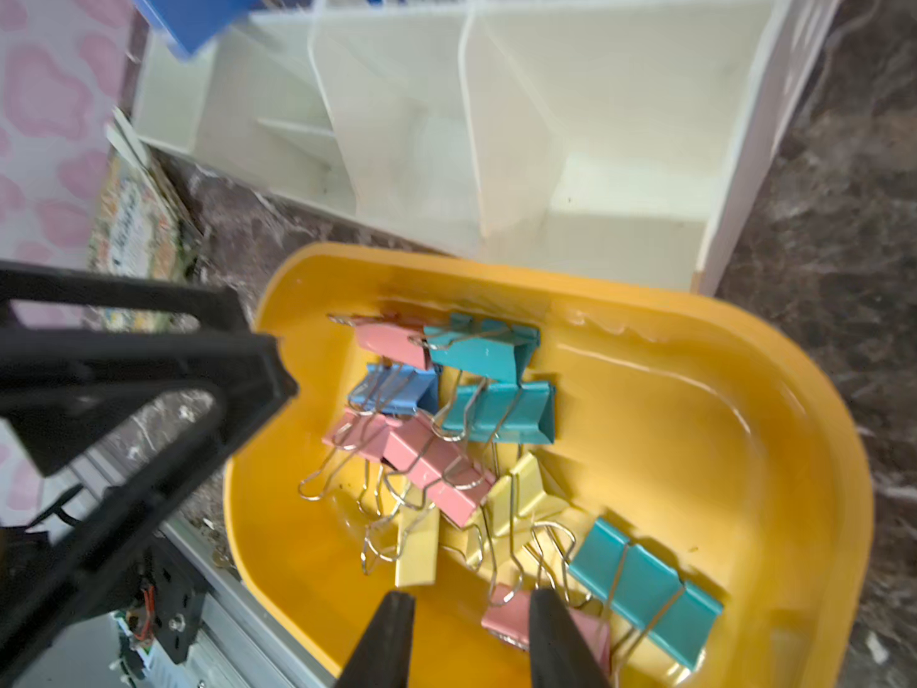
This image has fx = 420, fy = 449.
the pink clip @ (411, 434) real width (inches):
1.0
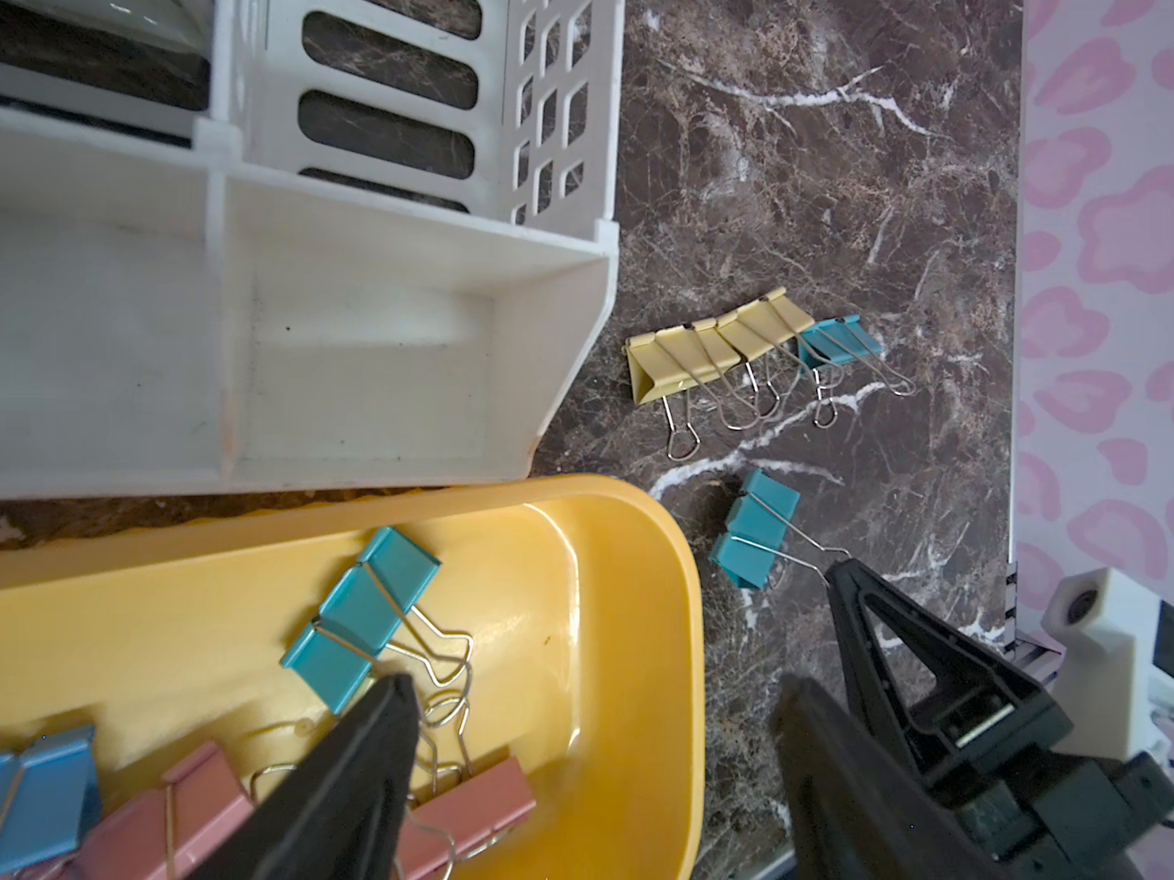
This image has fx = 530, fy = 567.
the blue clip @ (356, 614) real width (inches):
1.0
